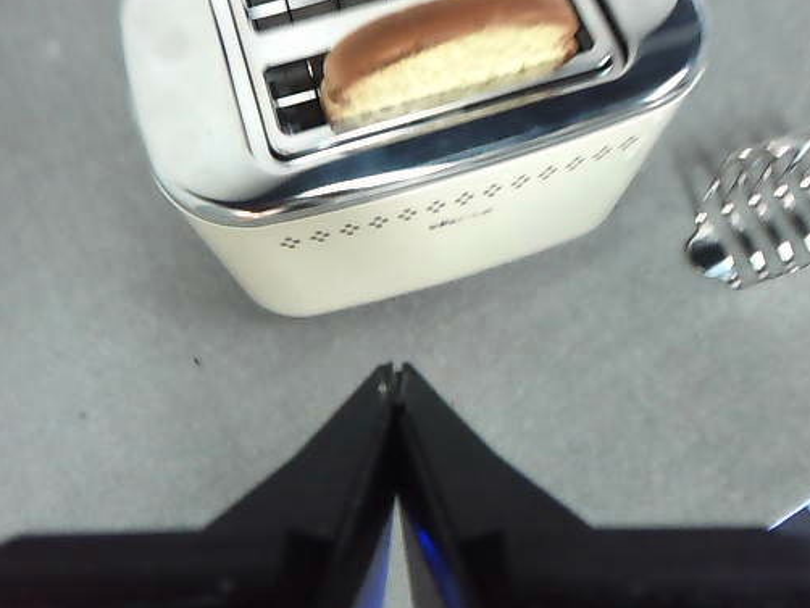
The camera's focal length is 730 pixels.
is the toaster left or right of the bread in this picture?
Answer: left
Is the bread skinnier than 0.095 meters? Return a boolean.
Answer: true
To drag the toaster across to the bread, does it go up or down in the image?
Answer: up
